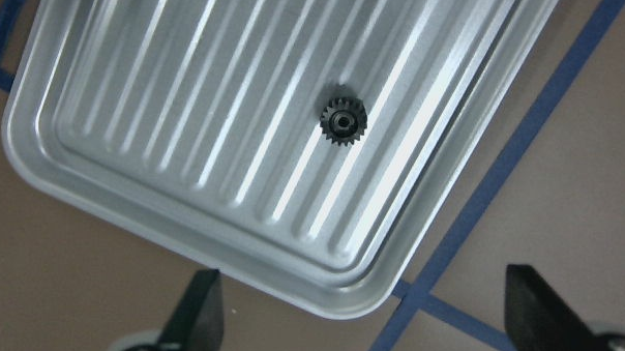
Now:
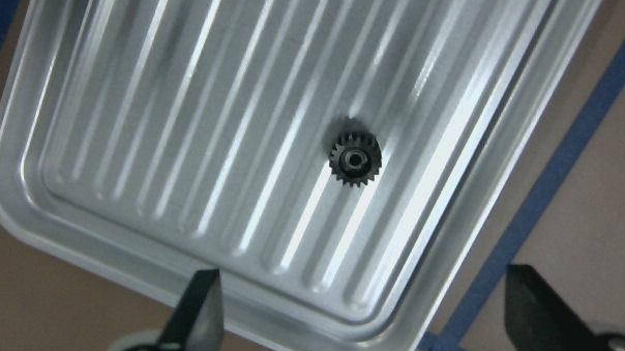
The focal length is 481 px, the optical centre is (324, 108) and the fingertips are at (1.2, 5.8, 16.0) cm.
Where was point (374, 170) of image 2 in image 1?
[360, 131]
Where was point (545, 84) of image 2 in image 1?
[515, 58]
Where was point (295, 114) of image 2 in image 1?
[291, 79]
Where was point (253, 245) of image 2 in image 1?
[248, 198]
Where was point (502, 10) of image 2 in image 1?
out of view
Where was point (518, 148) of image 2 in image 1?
[489, 115]
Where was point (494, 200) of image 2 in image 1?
[465, 162]
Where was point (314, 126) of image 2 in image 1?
[307, 91]
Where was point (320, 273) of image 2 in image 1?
[308, 224]
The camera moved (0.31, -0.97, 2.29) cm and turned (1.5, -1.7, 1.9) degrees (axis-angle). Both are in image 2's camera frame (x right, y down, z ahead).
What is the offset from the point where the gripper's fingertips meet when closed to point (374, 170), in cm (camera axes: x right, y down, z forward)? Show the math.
Match in image 1: (360, 131)
Lens distortion: small
Without the rotation = (360, 131) rotated by (-1.5, 1.7, -1.9) degrees = (375, 142)
Parallax in y = 142 − 170 = -28 px
Pixels from centre = 142 − 108 = 34 px
Depth = (focal length × move down − pixels from centre × move ahead) ÷ parallax = (481 × (-0.97) − 34 × 2.29) ÷ (-28) = (-466.57 − 77.86) ÷ (-28) = -544.43 ÷ (-28) = 19.4 cm
Right of the camera = (x − centre x) × depth ÷ focal length = (374 − 324) × 19.4 ÷ 481 = 2.0 cm
Down from the camera = (y − centre y) × depth ÷ focal length = (170 − 108) × 19.4 ÷ 481 = 2.5 cm
From the fingertips = (right, down, depth) − fingertips = (2.0, 2.5, 19.4) − (1.2, 5.8, 16.0) = (0.8, -3.3, 3.4) cm
Is that point where the fingertips would close? no
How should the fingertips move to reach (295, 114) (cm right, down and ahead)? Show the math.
Match in image 1: (291, 79)
Lens distortion: small
Without the rotation = (291, 79) rotated by (-1.5, 1.7, -1.9) degrees = (305, 93)
Parallax in y = 93 − 114 = -21 px
Pixels from centre = 93 − 108 = -15 px
Depth = (focal length × move down − pixels from centre × move ahead) ÷ parallax = (481 × (-0.97) − (-15) × 2.29) ÷ (-21) = (-466.57 − (-34.35)) ÷ (-21) = -432.22 ÷ (-21) = 20.6 cm
Right of the camera = (x − centre x) × depth ÷ focal length = (295 − 324) × 20.6 ÷ 481 = -1.2 cm
Down from the camera = (y − centre y) × depth ÷ focal length = (114 − 108) × 20.6 ÷ 481 = 0.3 cm
From the fingertips = (right, down, depth) − fingertips = (-1.2, 0.3, 20.6) − (1.2, 5.8, 16.0) = (-2.4, -5.5, 4.6) cm
Is that point where the fingertips would close? no
